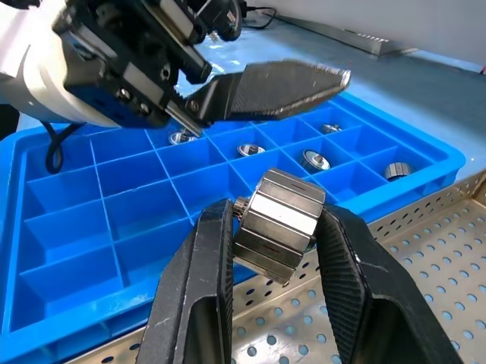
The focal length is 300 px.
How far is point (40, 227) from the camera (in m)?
0.22
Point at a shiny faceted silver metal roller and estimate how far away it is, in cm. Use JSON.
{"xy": [279, 216], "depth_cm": 9.1}
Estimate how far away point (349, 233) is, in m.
0.08
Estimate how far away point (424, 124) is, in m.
0.41
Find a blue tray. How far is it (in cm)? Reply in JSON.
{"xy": [92, 233], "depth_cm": 24.2}
